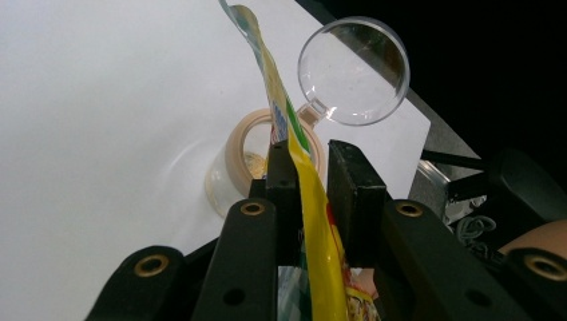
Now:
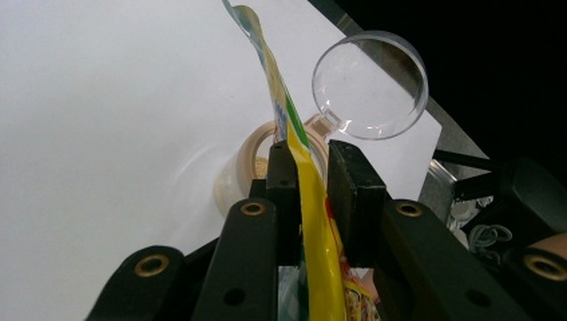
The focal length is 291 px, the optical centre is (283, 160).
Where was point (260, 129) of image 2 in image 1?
[244, 120]
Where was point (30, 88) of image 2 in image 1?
[17, 84]
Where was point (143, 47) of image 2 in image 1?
[132, 44]
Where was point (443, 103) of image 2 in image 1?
[434, 105]
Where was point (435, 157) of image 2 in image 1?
[427, 157]
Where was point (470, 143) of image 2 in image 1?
[461, 144]
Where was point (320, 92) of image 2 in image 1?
[305, 78]
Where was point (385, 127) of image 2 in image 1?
[370, 113]
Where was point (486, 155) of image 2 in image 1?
[477, 156]
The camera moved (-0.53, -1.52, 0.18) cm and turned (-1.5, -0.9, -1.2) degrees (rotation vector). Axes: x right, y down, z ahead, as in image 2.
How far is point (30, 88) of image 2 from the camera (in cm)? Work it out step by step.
Match in image 1: (17, 84)
Lens distortion: small
Without the rotation = (17, 84) rotated by (1.5, 0.9, 1.2) degrees = (25, 71)
Disparity in y = 71 - 88 = -17 px
Pixels from centre = 71 - 160 = -89 px
Depth = (focal length · move down - pixels from centre · move ahead) / disparity = (291 · (-1.52) - (-89) · 0.18) / (-17) = (-442.32 - (-16.02)) / (-17) = -426.3 / (-17) = 25.1 cm
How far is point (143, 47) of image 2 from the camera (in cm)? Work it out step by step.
Match in image 1: (132, 44)
Lens distortion: small
Without the rotation = (132, 44) rotated by (1.5, 0.9, 1.2) degrees = (139, 33)
Disparity in y = 33 - 47 = -14 px
Pixels from centre = 33 - 160 = -127 px
Depth = (focal length · move down - pixels from centre · move ahead) / disparity = (291 · (-1.52) - (-127) · 0.18) / (-14) = (-442.32 - (-22.86)) / (-14) = -419.46 / (-14) = 30.0 cm
